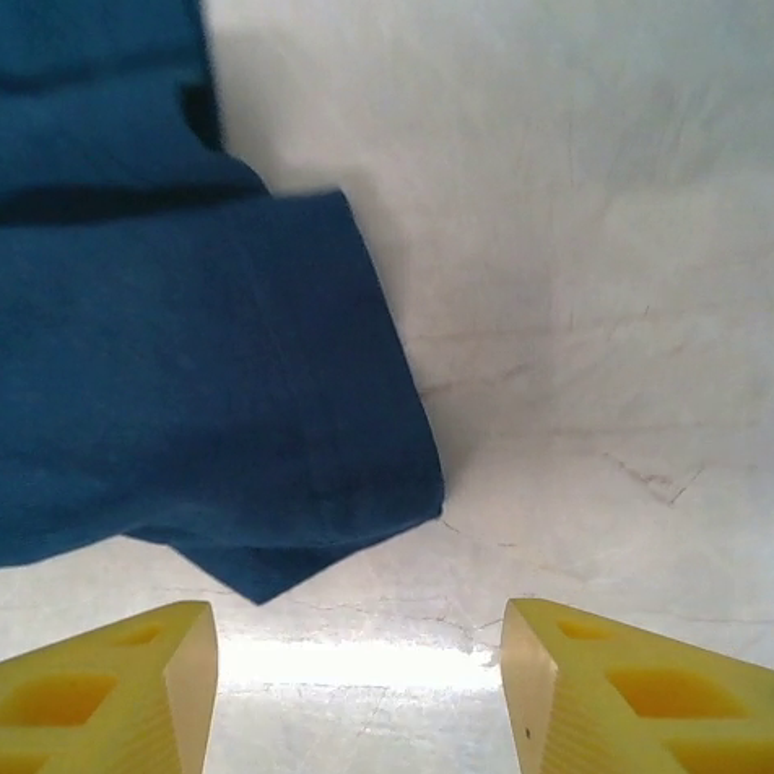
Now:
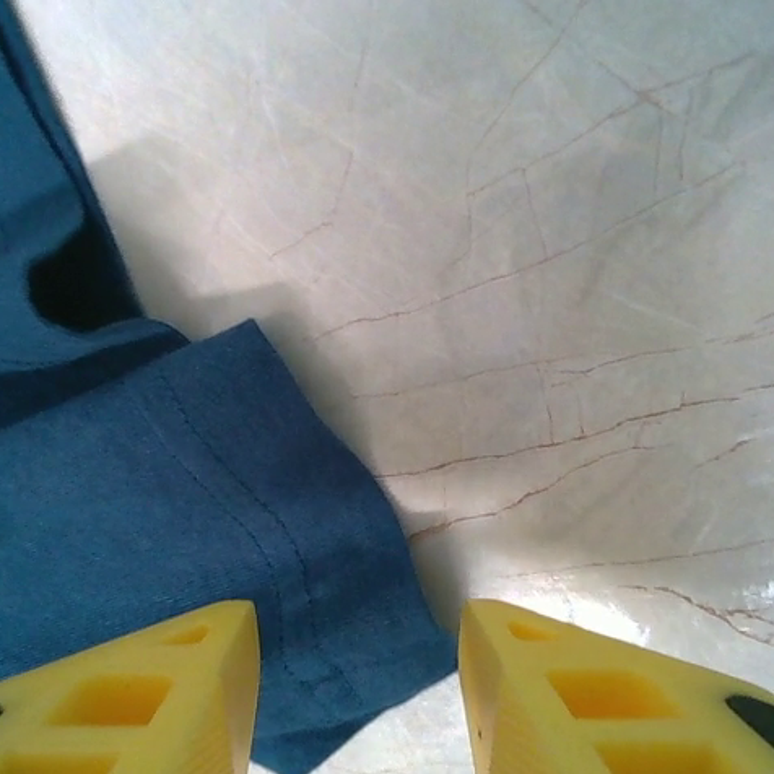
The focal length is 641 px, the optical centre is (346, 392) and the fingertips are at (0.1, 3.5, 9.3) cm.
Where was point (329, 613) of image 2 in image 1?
[349, 440]
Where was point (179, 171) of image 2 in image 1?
[294, 59]
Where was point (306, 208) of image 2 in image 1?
[398, 113]
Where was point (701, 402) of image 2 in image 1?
[660, 312]
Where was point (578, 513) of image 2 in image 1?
[554, 387]
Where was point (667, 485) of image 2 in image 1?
[625, 372]
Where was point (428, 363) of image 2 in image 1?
[464, 251]
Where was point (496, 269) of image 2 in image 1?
[534, 190]
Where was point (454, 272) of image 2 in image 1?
[502, 187]
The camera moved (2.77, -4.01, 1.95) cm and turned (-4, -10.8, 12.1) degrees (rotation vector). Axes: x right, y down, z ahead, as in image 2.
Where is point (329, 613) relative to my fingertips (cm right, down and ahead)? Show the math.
Same point in image 1: (349, 440)
Lens distortion: small
Without the rotation = (349, 440) rotated by (4, 10.8, -12.1) degrees = (476, 381)
Parallax in y = 381 - 613 = -232 px
Pixels from centre = 381 - 392 = -11 px
Depth = (focal length · move down - pixels from centre · move ahead) / parallax = (641 · (-4.01) - (-11) · 1.95) / (-232) = (-2570.41 - (-21.45)) / (-232) = -2548.96 / (-232) = 11.0 cm
Right of the camera = (x - centre x) · depth / focal length = (329 - 346) · 11.0 / 641 = -0.3 cm
Down from the camera = (y - centre y) · depth / focal length = (613 - 392) · 11.0 / 641 = 3.8 cm
Offset = (right, down, depth) - fingertips = (-0.3, 3.8, 11.0) - (0.1, 3.5, 9.3) = (-0.4, 0.3, 1.7) cm
Between the fingers? maybe
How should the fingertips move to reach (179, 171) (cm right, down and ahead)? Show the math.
Same point in image 1: (294, 59)
Lens distortion: small
Without the rotation = (294, 59) rotated by (4, 10.8, -12.1) degrees = (339, 9)
Parallax in y = 9 - 171 = -162 px
Pixels from centre = 9 - 392 = -383 px
Depth = (focal length · move down - pixels from centre · move ahead) / parallax = (641 · (-4.01) - (-383) · 1.95) / (-162) = (-2570.41 - (-746.85)) / (-162) = -1823.56 / (-162) = 11.3 cm
Right of the camera = (x - centre x) · depth / focal length = (179 - 346) · 11.3 / 641 = -2.9 cm
Down from the camera = (y - centre y) · depth / focal length = (171 - 392) · 11.3 / 641 = -3.9 cm
Offset = (right, down, depth) - fingertips = (-2.9, -3.9, 11.3) - (0.1, 3.5, 9.3) = (-3.0, -7.4, 2.0) cm
Between the fingers? no
